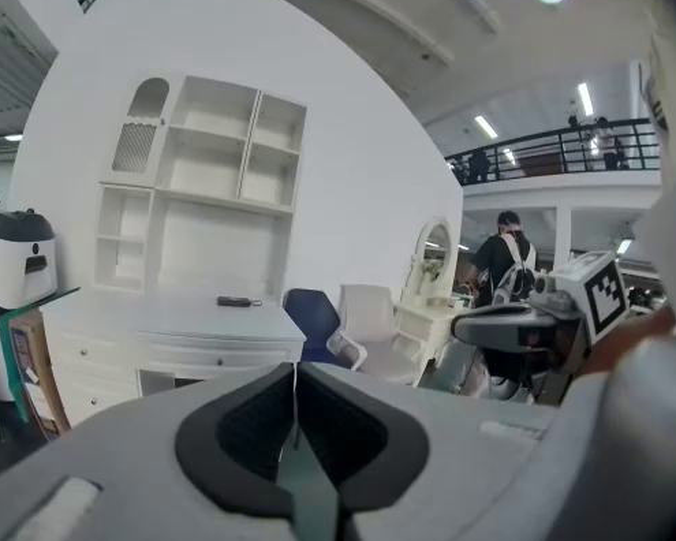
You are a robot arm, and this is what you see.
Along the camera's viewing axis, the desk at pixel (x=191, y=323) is 0.613 m out.
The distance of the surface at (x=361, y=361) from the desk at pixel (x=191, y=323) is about 0.946 m.
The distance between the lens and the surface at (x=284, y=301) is 1.285 m.
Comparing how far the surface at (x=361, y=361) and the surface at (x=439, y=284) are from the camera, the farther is the surface at (x=439, y=284).
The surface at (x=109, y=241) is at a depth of 0.664 m.
